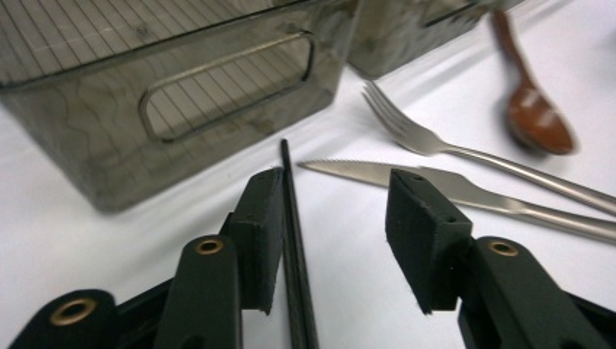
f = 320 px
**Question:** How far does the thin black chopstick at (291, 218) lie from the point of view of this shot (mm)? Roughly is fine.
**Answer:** Roughly 161 mm.

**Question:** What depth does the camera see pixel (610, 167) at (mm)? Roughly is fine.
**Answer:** Roughly 212 mm.

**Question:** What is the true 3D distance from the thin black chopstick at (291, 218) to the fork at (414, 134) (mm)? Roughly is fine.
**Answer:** Roughly 100 mm.

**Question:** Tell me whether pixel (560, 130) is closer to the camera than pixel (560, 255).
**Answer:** No.

